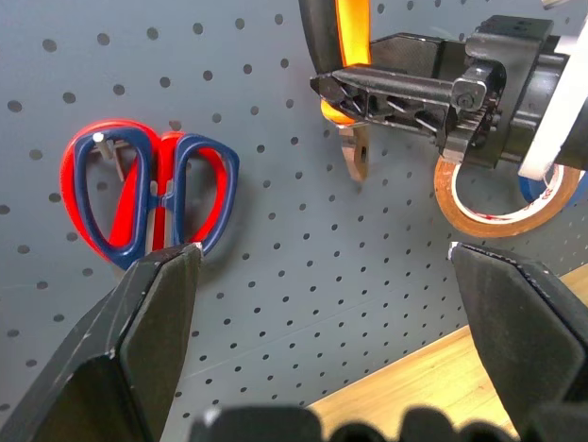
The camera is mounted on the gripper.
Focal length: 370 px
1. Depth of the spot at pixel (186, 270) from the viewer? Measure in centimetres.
About 9.5 cm
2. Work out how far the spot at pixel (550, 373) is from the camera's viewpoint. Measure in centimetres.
About 6.7 cm
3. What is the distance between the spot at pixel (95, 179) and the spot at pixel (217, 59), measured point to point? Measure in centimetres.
About 9.8 cm
